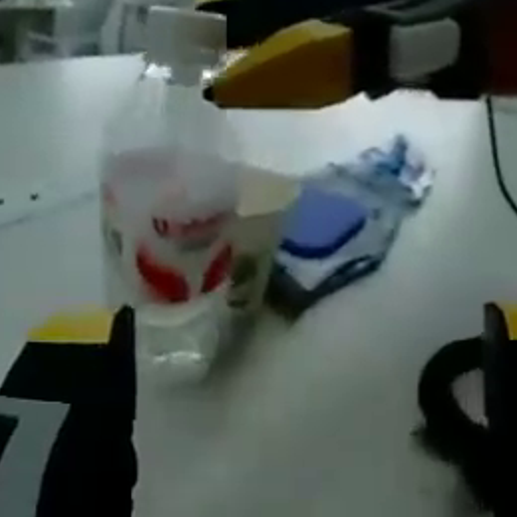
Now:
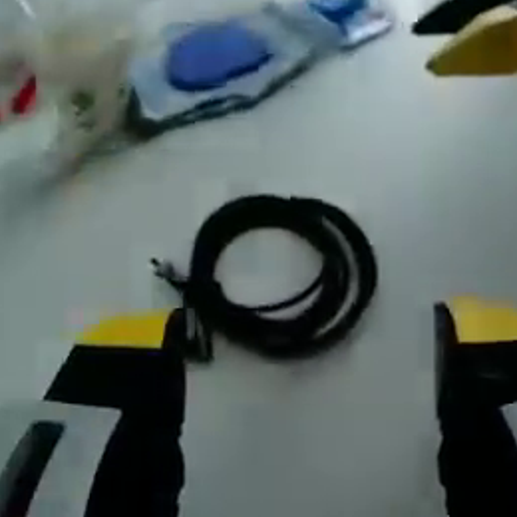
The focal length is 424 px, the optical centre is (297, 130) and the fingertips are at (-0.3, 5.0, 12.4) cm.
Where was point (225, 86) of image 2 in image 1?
[343, 249]
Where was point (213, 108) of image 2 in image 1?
[350, 271]
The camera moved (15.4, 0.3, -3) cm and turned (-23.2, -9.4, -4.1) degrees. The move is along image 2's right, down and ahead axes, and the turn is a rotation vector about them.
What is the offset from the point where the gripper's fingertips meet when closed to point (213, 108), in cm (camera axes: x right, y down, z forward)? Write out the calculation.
Match in image 1: (350, 271)
Lens distortion: small
Without the rotation = (350, 271) rotated by (23.2, 9.4, 4.1) degrees = (415, 102)
Parallax in x = 415 - 213 = 202 px
Pixels from centre = 415 - 297 = 118 px
Depth = (focal length · move right - pixels from centre · move ahead) / parallax = (424 · 15.4 - 118 · (-3)) / 202 = (6529.6 - (-354)) / 202 = 6883.6 / 202 = 34.1 cm
Right of the camera = (x - centre x) · depth / focal length = (213 - 297) · 34.1 / 424 = -6.8 cm
Down from the camera = (y - centre y) · depth / focal length = (108 - 130) · 34.1 / 424 = -1.8 cm
Offset = (right, down, depth) - fingertips = (-6.8, -1.8, 34.1) - (-0.3, 5.0, 12.4) = (-6.5, -6.8, 21.7) cm
Between the fingers? no
